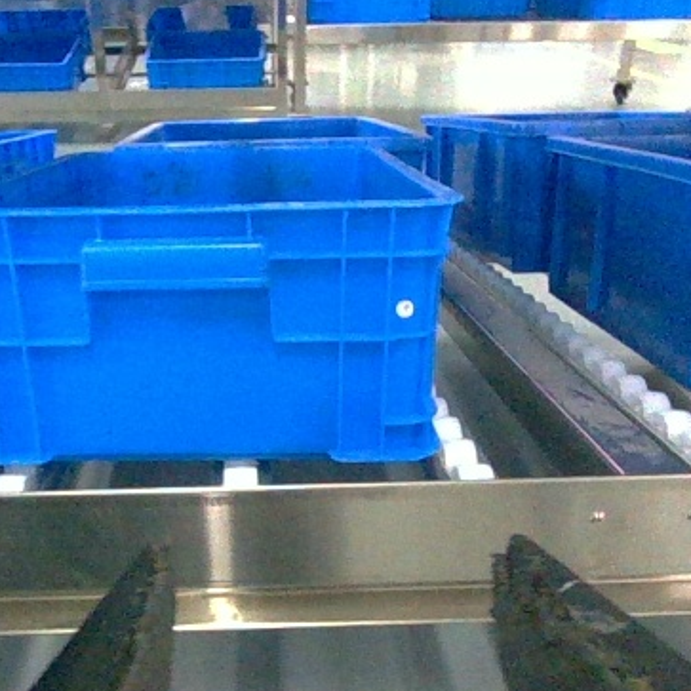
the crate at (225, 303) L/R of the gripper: Left.
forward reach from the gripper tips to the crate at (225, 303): 32.2 centimeters.
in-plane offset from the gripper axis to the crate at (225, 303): Left by 2.7 centimeters and down by 10.0 centimeters.
